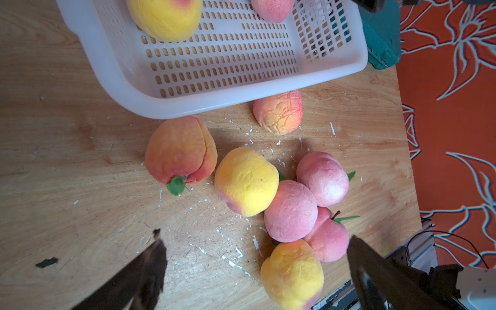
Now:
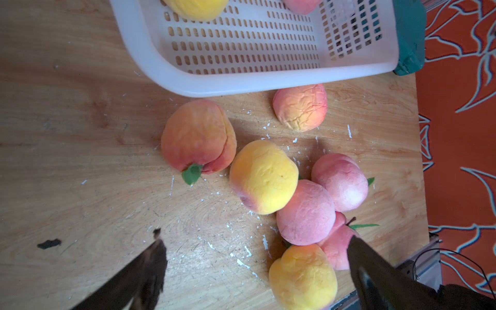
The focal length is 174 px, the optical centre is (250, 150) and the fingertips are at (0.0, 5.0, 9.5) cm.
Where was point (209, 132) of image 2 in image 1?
[187, 146]
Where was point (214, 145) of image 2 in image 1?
[193, 157]
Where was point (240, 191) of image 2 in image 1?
[224, 196]
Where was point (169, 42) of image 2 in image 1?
[148, 63]
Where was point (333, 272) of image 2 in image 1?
[318, 264]
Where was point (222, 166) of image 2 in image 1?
[205, 175]
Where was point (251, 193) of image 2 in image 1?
[233, 198]
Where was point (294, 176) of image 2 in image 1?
[274, 178]
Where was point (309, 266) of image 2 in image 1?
[295, 261]
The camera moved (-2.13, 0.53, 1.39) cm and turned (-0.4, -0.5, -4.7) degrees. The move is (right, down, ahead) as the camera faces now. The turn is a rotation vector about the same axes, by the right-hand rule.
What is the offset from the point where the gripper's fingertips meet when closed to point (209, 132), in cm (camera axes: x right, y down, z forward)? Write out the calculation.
Match in image 1: (187, 146)
Lens distortion: small
Corrected for the turn = (187, 146) rotated by (0.4, 0.5, 4.7) degrees = (189, 140)
Shift in x = 189 - 209 = -20 px
Pixels from centre = 189 - 250 = -61 px
Depth = (focal length · move right - pixels from centre · move ahead) / shift = (174 · (-2.13) - (-61) · 1.39) / (-20) = (-370.62 - (-84.79)) / (-20) = -285.83 / (-20) = 14.3 cm
Right of the camera = (x - centre x) · depth / focal length = (209 - 250) · 14.3 / 174 = -3.4 cm
Down from the camera = (y - centre y) · depth / focal length = (132 - 150) · 14.3 / 174 = -1.5 cm
Offset = (right, down, depth) - fingertips = (-3.4, -1.5, 14.3) - (0.0, 5.0, 9.5) = (-3.4, -6.5, 4.8) cm
Between the fingers? no
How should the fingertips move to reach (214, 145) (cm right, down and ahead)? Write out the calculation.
Match in image 1: (193, 157)
Lens distortion: small
Corrected for the turn = (193, 157) rotated by (0.4, 0.5, 4.7) degrees = (194, 151)
Shift in x = 194 - 214 = -20 px
Pixels from centre = 194 - 250 = -56 px
Depth = (focal length · move right - pixels from centre · move ahead) / shift = (174 · (-2.13) - (-56) · 1.39) / (-20) = (-370.62 - (-77.84)) / (-20) = -292.78 / (-20) = 14.6 cm
Right of the camera = (x - centre x) · depth / focal length = (214 - 250) · 14.6 / 174 = -3.0 cm
Down from the camera = (y - centre y) · depth / focal length = (145 - 150) · 14.6 / 174 = -0.4 cm
Offset = (right, down, depth) - fingertips = (-3.0, -0.4, 14.6) - (0.0, 5.0, 9.5) = (-3.0, -5.4, 5.1) cm
Between the fingers? no
